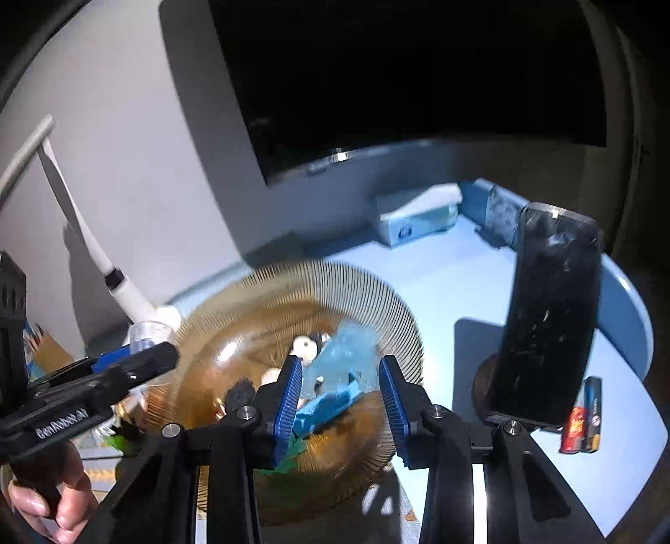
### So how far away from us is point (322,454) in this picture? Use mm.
I'd estimate 197 mm.

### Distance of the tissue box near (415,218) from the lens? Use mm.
The camera is 374 mm from the tissue box near (415,218).

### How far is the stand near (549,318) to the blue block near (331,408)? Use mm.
Best guess: 189 mm.

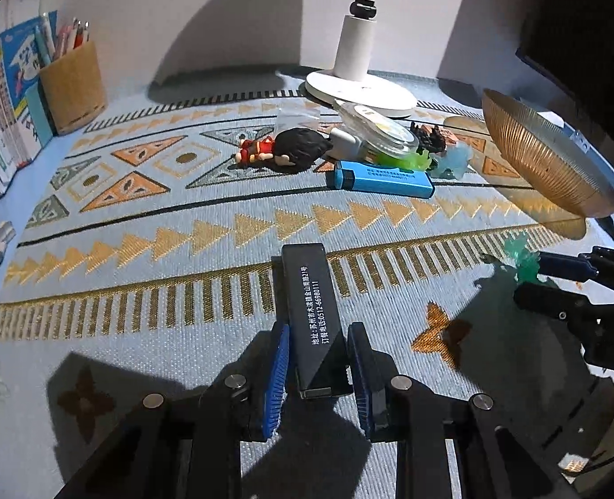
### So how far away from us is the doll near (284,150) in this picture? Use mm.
I'd estimate 197 mm.

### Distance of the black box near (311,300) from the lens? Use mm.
The camera is 129 mm from the black box near (311,300).

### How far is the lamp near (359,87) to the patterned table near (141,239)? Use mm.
Best guess: 323 mm.

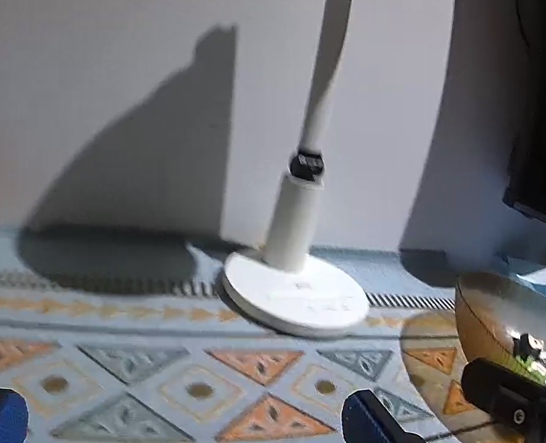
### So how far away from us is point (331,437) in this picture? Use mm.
I'd estimate 224 mm.

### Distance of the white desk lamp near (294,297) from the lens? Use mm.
The camera is 360 mm from the white desk lamp near (294,297).

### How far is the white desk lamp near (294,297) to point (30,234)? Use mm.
Best guess: 307 mm.

